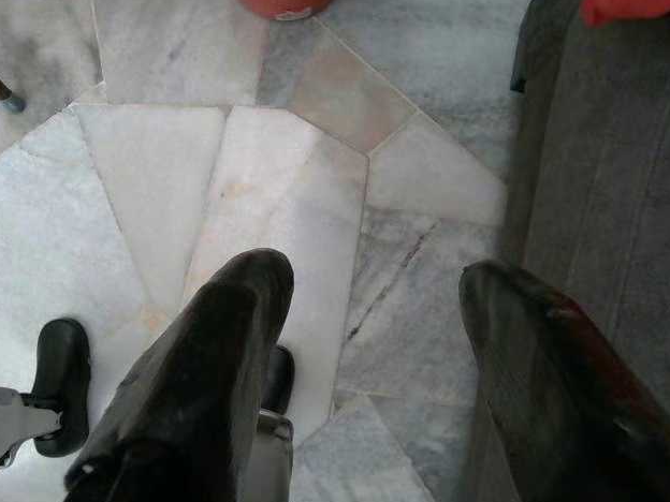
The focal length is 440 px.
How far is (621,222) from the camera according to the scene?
32.8cm

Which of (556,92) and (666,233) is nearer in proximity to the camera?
(666,233)

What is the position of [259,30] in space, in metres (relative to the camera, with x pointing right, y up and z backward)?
(-0.124, 0.361, -0.702)

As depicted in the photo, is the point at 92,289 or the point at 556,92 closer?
the point at 556,92

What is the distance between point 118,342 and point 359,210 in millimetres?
425

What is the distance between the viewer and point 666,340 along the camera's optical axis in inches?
11.57

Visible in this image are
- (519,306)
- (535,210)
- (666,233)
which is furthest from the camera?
(535,210)

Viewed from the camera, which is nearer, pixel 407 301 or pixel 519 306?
pixel 519 306

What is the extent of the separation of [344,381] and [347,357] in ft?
0.12

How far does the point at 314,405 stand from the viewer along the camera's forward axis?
0.67m

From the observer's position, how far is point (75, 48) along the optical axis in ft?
2.25

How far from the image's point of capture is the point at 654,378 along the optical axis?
29.6 centimetres

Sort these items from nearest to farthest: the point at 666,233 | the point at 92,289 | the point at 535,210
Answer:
the point at 666,233 → the point at 535,210 → the point at 92,289

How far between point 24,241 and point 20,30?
0.34 metres

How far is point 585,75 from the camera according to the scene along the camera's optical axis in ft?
1.27

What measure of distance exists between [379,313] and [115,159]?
483 millimetres

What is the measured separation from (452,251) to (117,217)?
1.747 feet

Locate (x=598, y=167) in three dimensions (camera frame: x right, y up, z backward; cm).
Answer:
(21.8, 6.9, -35.4)

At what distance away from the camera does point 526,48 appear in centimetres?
64.8

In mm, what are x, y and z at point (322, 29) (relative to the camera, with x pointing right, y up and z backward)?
(-20, 366, -707)

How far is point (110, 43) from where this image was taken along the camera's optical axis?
0.69 metres

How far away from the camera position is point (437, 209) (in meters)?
0.70

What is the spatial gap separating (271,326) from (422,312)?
627 mm
